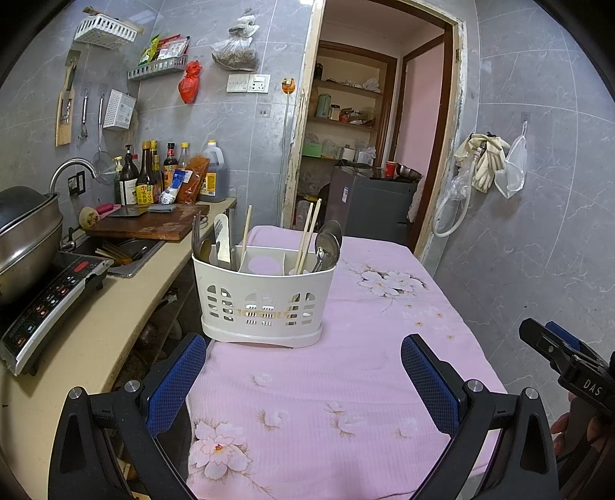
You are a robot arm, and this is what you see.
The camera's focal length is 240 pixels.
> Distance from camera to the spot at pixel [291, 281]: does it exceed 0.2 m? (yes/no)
Yes.
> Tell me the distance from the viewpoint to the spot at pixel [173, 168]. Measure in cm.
82
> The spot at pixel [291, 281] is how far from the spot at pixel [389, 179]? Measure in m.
1.31
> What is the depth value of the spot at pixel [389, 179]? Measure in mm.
1335
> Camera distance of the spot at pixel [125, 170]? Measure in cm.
67
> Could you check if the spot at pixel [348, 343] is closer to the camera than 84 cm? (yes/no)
Yes.
